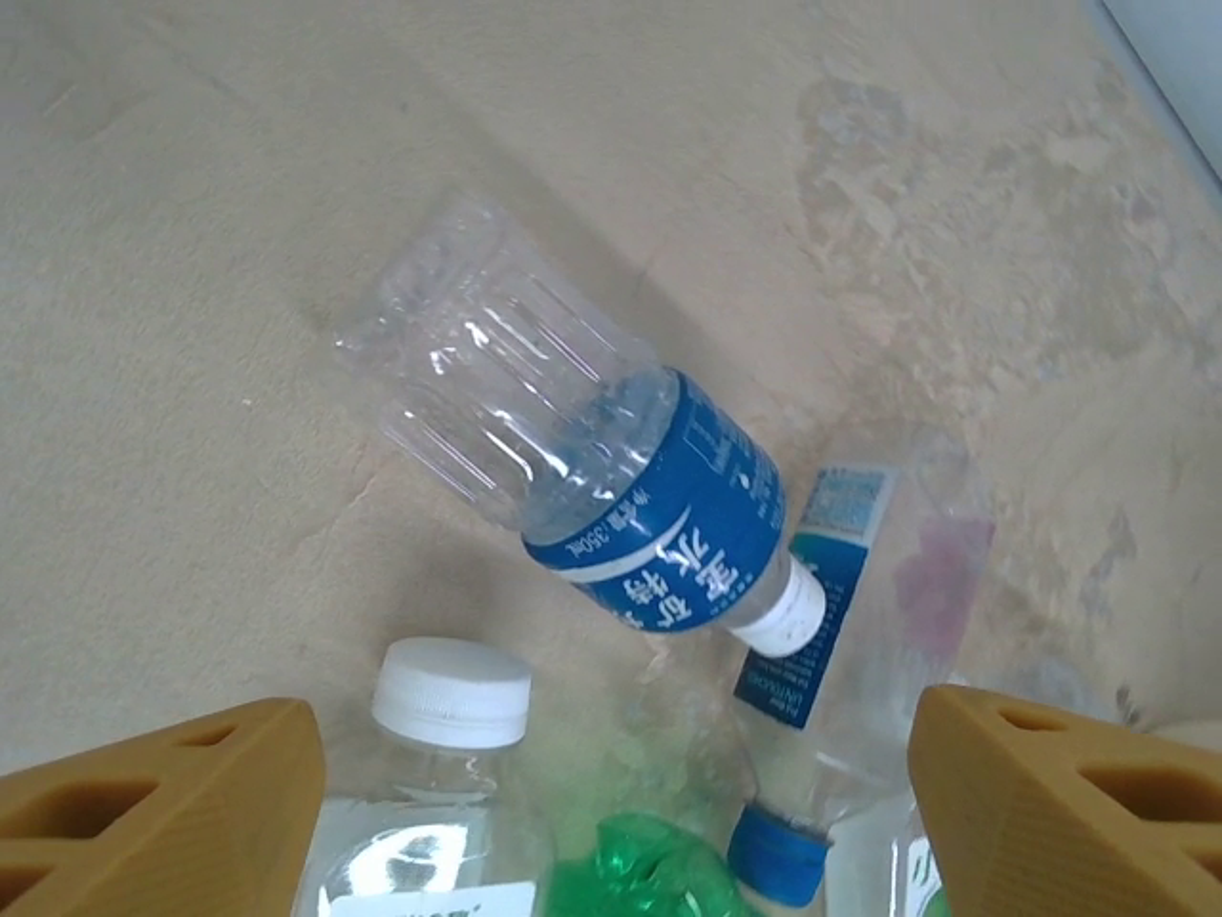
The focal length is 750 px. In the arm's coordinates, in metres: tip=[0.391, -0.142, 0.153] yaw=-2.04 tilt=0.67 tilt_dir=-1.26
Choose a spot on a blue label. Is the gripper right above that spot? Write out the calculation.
Blue label: pixel (676, 553)
Spot straight below the gripper: (375, 573)
Error right in the picture: about 0.059 m
Error up in the picture: about 0.010 m
Picture right, in the arm's axes = (cos(yaw), sin(yaw)) = (cos(-2.04), sin(-2.04)) = (-0.452, -0.892)
Picture up, in the arm's axes = (-sin(yaw), cos(yaw)) = (0.892, -0.452)
Move = error right * picture right + error up * picture up = 0.059 * (-0.452, -0.892) + 0.010 * (0.892, -0.452) = (-0.018, -0.057) m
Goal = tip + move = (0.391, -0.142) + (-0.018, -0.057) = (0.373, -0.199) m
Distance to move = sqrt((-0.018)^2 + (-0.057)^2) = 0.060 m
Lined up (within 0.02 m)? 0.060 >= 0.02, so no
